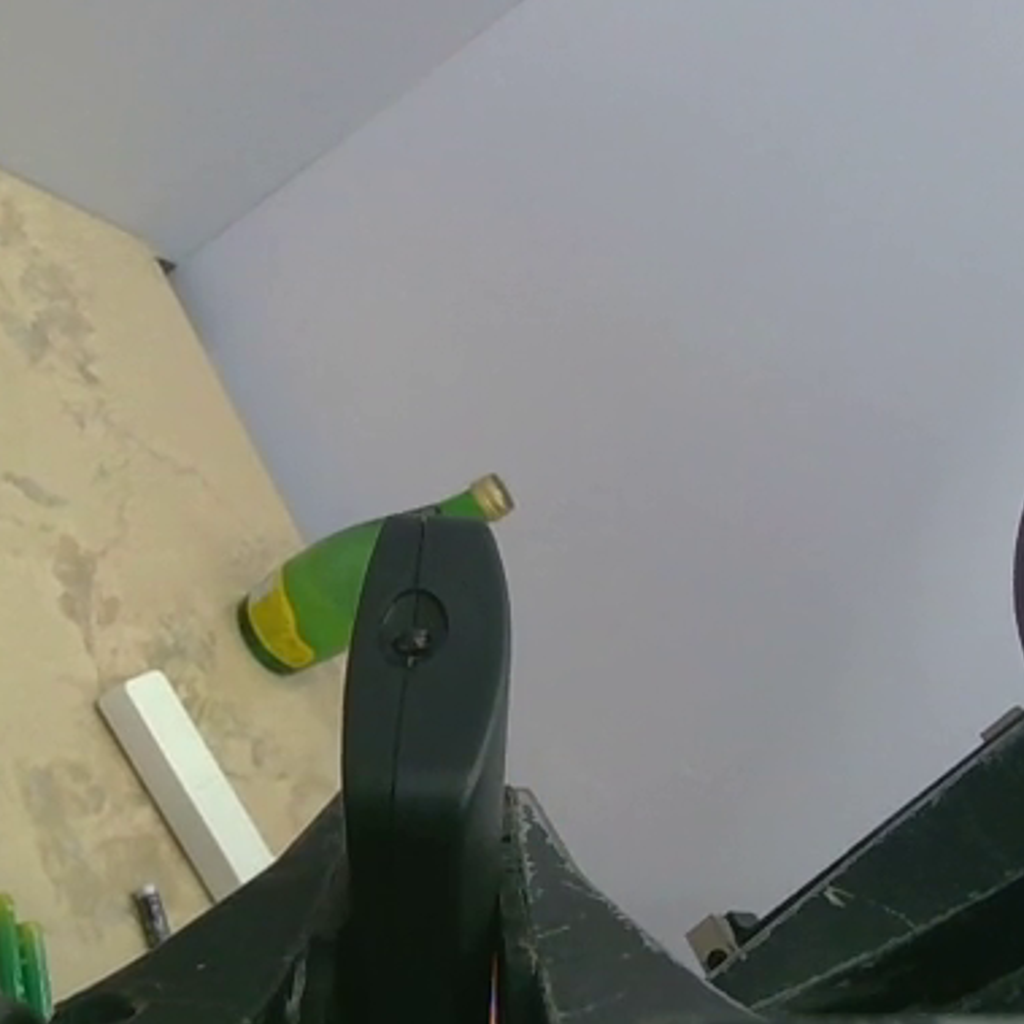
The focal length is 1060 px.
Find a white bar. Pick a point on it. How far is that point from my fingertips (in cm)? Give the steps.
Where the fingertips would meet: pixel (442, 806), depth ~ 14.8 cm
White bar: pixel (168, 752), depth ~ 50.5 cm
Forward = object depth - fingertip depth = 50.5 - 14.8 = 35.7 cm
Right of the fingertips ~ -15.1 cm
Down from the fingertips ~ 3.3 cm
Distance = sqrt(forward**2 + right**2 + down**2) = sqrt(35.7**2 + (-15.1)**2 + 3.3**2) = 38.9 cm
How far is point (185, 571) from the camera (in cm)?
64.1
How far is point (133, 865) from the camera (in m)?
0.47
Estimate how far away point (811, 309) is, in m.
0.75
